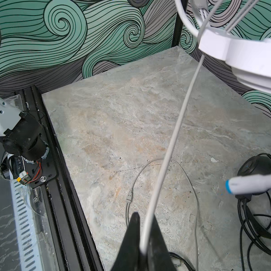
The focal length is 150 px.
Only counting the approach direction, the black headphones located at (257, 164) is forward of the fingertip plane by 25 centimeters.
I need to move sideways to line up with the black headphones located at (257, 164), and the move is 30 centimeters right.
